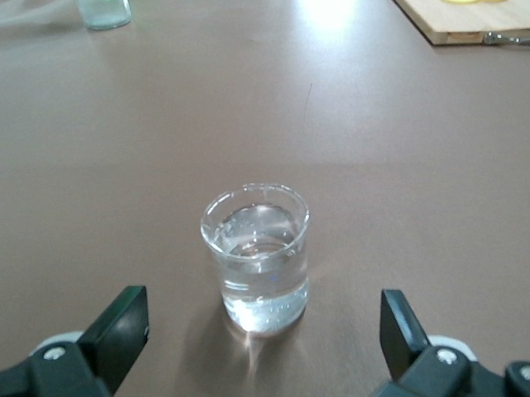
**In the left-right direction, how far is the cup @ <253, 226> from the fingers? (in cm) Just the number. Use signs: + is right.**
-1

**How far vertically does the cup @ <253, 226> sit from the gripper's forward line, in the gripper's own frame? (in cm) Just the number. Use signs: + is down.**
-2

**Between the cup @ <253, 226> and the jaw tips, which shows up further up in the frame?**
the cup @ <253, 226>

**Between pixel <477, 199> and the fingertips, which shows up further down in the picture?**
the fingertips

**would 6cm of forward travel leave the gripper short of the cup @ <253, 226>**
no

